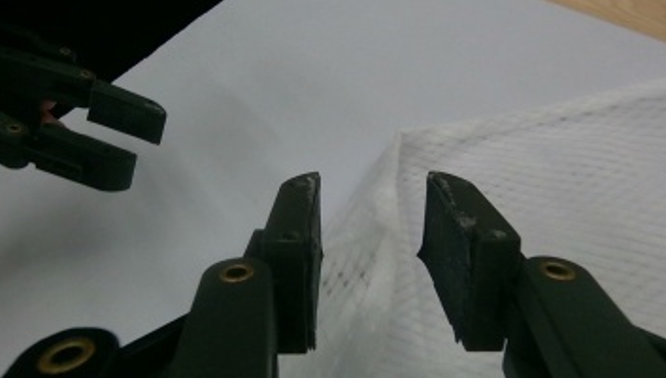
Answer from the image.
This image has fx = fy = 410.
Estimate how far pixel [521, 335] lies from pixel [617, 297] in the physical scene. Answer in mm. That's roughly 151 mm.
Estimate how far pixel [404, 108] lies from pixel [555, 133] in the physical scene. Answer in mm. That's roughly 96 mm.
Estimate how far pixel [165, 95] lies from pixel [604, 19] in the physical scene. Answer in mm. That's roughly 350 mm.
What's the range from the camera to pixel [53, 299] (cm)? Pixel [53, 299] sits about 28.0 cm away.
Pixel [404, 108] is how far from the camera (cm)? The camera is 28.0 cm from pixel [404, 108].
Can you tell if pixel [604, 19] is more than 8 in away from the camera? yes
